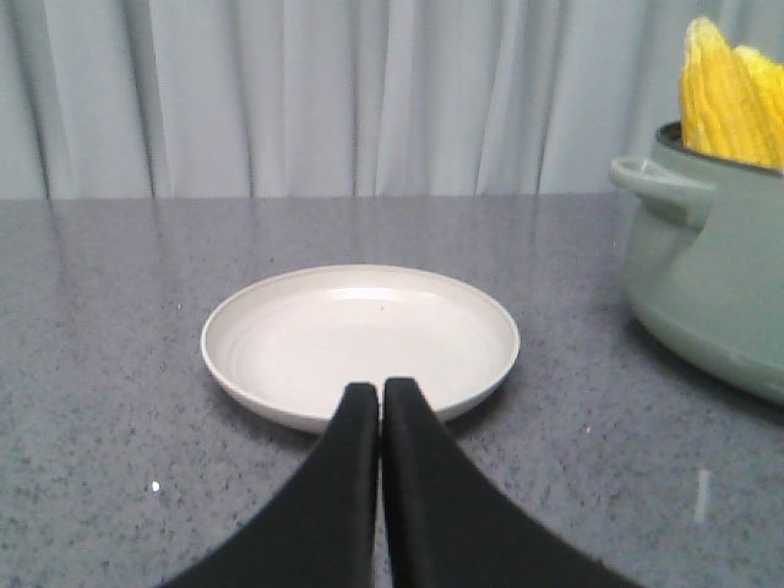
Query: Would the test x < width / 2 evaluate to true for the pot at 703,270?
Result: No
Query: Placing a thin print of this photo face down on a lightbox and looking down through the paper, which side would the pot at 703,270 appear on: right or left?
Result: Left
